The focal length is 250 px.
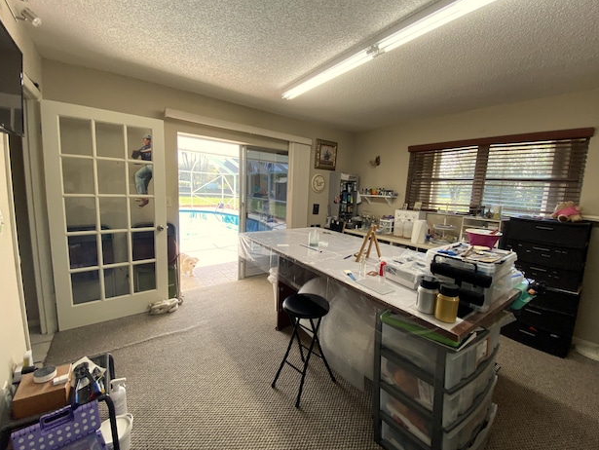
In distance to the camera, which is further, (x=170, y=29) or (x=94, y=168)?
(x=94, y=168)

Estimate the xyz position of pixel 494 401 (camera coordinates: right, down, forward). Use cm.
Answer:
(137, 124, 177)

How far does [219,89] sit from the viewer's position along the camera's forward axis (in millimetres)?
2850

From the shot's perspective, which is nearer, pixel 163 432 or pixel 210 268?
pixel 163 432

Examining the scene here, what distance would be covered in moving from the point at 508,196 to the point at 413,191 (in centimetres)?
115

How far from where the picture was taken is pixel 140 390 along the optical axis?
1.76m

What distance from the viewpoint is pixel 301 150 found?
158 inches

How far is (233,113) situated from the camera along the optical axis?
10.9 feet

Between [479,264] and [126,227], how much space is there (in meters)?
3.01

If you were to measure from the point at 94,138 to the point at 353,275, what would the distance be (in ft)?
8.57

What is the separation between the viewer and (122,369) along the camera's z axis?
194 centimetres

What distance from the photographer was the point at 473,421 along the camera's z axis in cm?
131

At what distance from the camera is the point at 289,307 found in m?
1.67

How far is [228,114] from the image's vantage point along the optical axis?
3295 millimetres

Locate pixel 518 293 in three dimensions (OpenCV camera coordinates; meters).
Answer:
(1.25, 0.39, 1.43)

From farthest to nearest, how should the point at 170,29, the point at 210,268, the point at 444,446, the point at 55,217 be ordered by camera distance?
the point at 210,268 > the point at 55,217 > the point at 170,29 > the point at 444,446

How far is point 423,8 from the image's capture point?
4.77ft

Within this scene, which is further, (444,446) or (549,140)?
(549,140)

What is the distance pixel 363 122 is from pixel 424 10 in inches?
98.8

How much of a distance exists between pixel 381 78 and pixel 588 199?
232 cm

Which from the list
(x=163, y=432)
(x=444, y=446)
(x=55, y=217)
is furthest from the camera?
(x=55, y=217)

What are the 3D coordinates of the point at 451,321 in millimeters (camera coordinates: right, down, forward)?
(643, 409, 1061)

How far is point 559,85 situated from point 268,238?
312 centimetres
